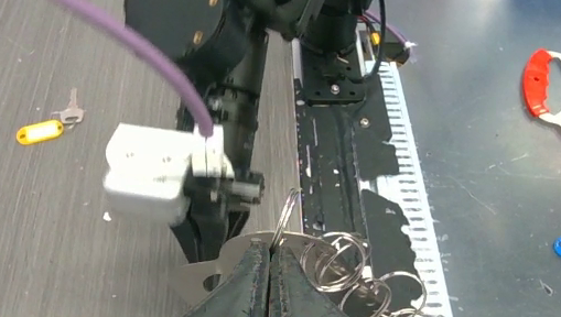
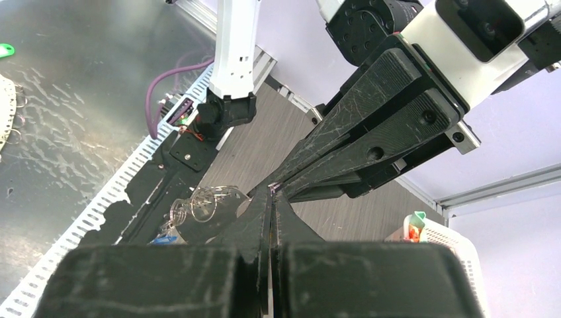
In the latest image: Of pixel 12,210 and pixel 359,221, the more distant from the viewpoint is pixel 359,221.
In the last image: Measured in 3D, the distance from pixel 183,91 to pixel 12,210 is 35.2cm.
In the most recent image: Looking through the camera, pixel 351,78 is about 18.4cm away.
